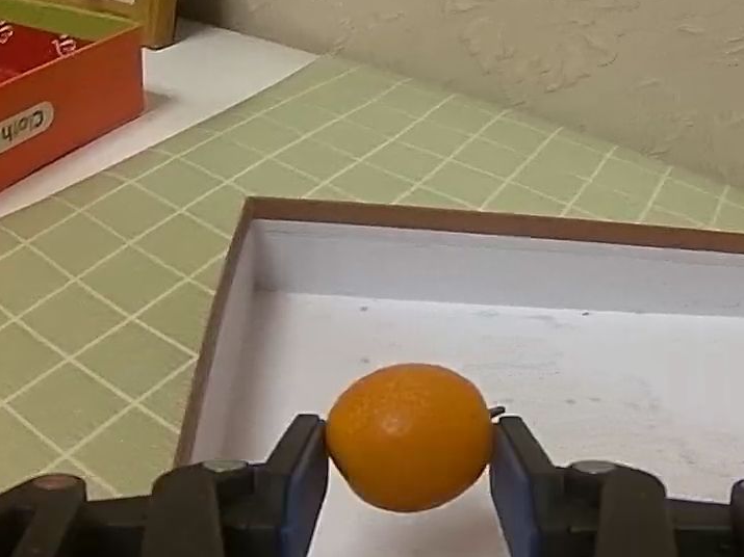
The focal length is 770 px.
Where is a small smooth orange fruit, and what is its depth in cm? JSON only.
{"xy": [410, 438], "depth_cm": 13.7}
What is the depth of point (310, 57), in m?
0.563
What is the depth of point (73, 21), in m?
0.460
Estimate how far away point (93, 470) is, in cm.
23.5
